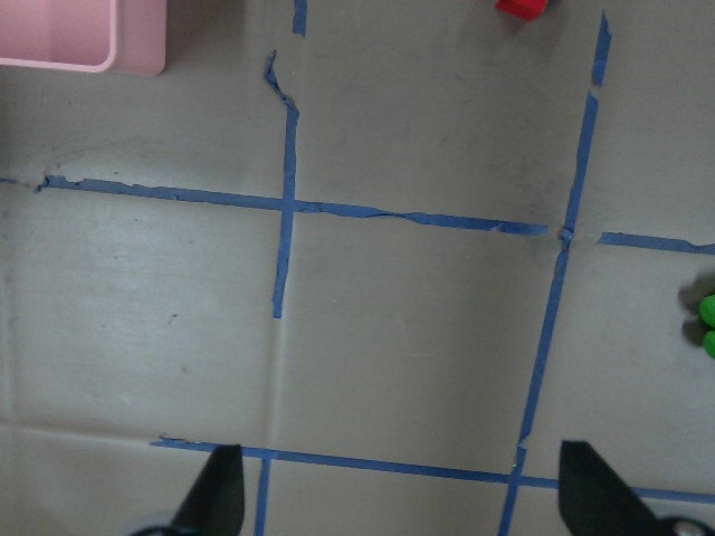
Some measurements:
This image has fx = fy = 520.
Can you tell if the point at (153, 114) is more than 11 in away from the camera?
yes
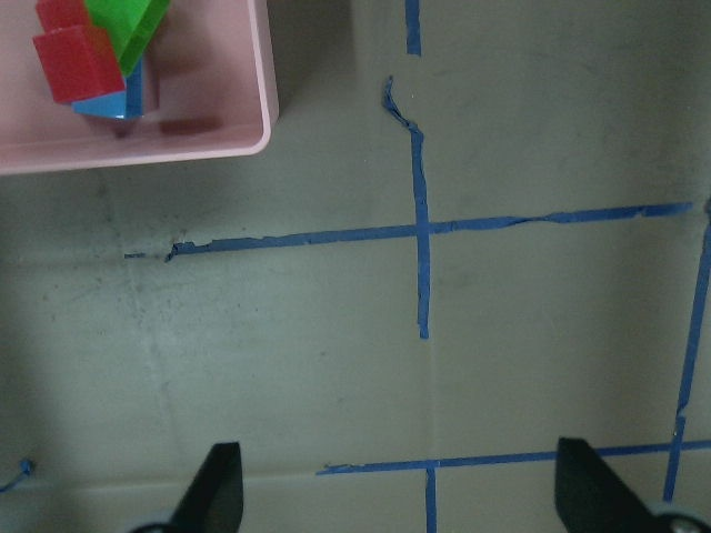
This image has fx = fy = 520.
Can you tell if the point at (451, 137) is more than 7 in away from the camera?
yes
